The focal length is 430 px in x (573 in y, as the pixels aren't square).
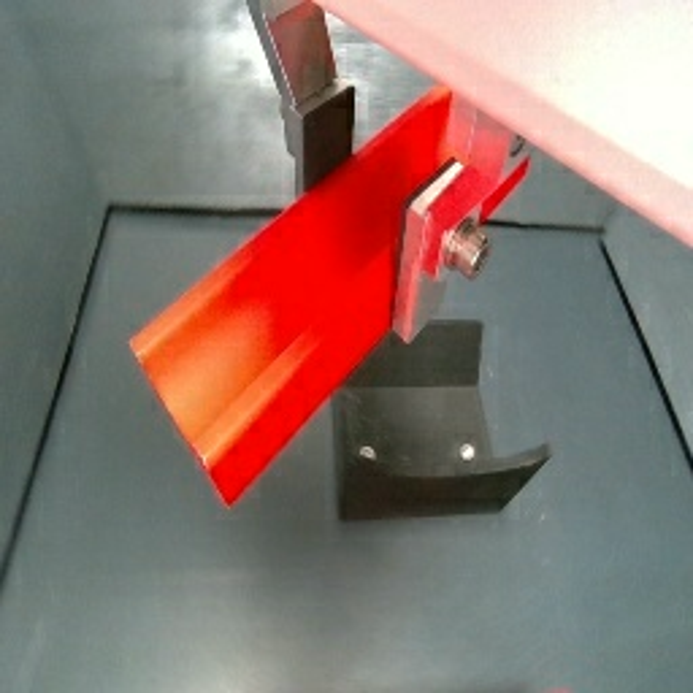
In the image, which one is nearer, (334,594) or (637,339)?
(334,594)

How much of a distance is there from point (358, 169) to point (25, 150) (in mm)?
319

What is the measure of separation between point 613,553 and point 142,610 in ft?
1.060

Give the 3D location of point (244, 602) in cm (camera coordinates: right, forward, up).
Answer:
(-5.9, 26.7, -12.0)

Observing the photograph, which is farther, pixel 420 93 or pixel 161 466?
pixel 420 93

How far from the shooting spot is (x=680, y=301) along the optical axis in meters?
0.378

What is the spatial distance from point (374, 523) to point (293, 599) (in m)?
0.067

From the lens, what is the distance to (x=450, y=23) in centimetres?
6.8

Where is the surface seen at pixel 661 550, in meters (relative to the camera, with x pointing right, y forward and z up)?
(0.238, 0.308, -0.111)

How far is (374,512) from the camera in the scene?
29.3cm

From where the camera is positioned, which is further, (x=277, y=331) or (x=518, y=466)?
(x=518, y=466)

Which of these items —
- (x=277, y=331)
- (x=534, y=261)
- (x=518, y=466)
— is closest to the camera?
(x=277, y=331)

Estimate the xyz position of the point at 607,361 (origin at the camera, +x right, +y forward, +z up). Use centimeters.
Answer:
(24.4, 38.0, -0.8)

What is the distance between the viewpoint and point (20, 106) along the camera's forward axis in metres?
0.342

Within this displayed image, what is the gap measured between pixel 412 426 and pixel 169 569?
0.607 ft

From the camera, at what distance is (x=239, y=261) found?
132 mm

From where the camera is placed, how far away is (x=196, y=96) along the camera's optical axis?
38.7 cm

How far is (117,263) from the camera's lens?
373mm

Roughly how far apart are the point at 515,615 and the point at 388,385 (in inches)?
5.82

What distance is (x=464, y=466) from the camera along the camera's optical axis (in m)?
0.259

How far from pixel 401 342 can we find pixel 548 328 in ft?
0.514

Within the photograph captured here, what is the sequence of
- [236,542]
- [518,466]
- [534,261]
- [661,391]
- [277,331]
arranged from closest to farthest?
1. [277,331]
2. [518,466]
3. [236,542]
4. [661,391]
5. [534,261]

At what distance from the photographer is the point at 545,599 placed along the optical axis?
0.286 metres
